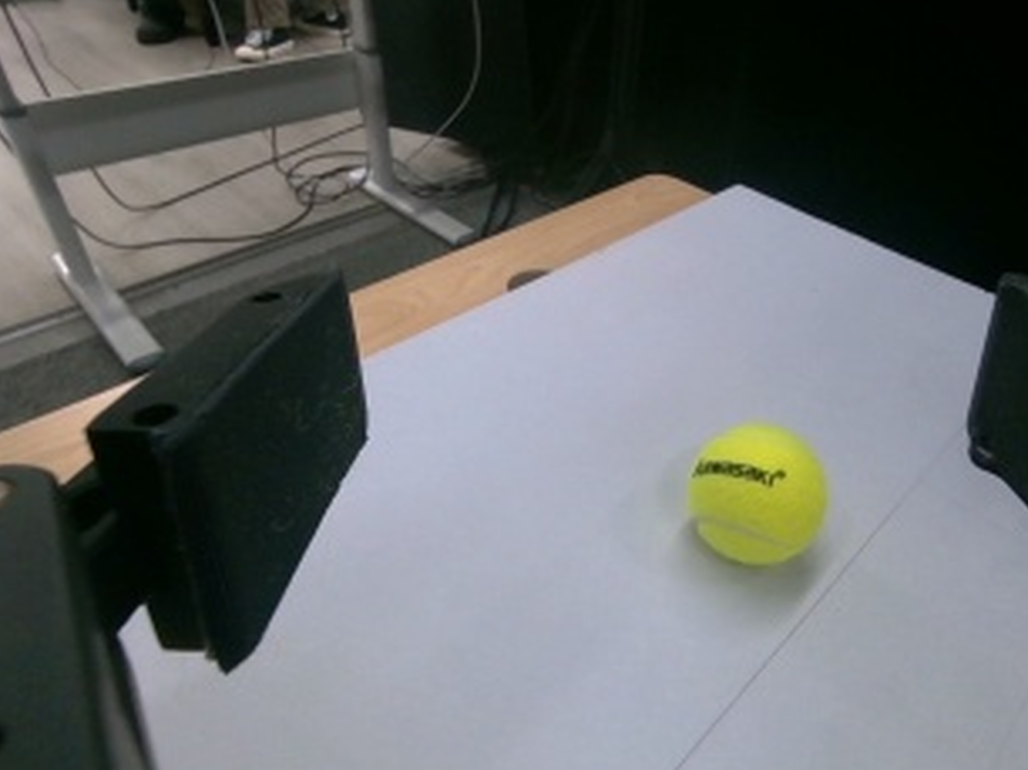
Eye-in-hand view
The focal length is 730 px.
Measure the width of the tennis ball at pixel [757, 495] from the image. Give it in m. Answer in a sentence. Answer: To fit around the tennis ball at pixel [757, 495], the fingers should spread 0.061 metres.
